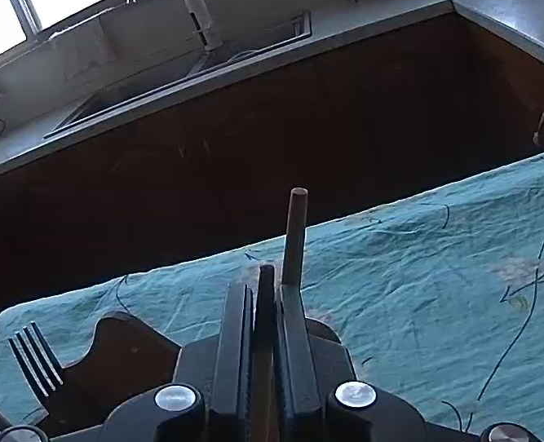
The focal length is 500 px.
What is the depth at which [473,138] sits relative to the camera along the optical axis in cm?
116.8

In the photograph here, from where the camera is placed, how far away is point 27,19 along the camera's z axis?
1.775 meters

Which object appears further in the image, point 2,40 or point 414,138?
point 2,40

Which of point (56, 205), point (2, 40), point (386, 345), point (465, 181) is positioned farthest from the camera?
point (2, 40)

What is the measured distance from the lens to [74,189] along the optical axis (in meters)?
1.332

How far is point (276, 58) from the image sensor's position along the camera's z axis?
1116mm

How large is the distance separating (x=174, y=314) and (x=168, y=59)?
4.355ft

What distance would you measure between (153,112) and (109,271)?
545 millimetres

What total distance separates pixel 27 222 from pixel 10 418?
3.586 feet

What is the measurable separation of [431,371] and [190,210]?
1.071 m

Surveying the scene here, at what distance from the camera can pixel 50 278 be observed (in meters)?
1.504

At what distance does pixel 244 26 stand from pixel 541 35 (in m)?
1.101

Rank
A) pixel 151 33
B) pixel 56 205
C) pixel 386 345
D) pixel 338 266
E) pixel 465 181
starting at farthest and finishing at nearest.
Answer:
pixel 151 33, pixel 56 205, pixel 465 181, pixel 338 266, pixel 386 345

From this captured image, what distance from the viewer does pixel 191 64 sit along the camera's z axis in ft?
4.765

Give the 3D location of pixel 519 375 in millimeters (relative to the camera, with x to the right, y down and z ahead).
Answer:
(166, 107, 298)

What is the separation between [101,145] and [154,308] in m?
0.855

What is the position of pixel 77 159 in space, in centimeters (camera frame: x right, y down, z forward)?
(-52.5, -16.0, 128.5)

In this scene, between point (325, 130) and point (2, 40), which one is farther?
point (2, 40)

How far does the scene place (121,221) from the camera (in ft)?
4.525

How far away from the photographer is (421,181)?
4.088 feet

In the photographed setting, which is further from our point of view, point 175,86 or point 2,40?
point 2,40

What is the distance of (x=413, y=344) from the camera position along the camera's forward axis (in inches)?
14.26

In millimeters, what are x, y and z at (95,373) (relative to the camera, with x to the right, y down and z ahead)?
(-85, 76, 227)
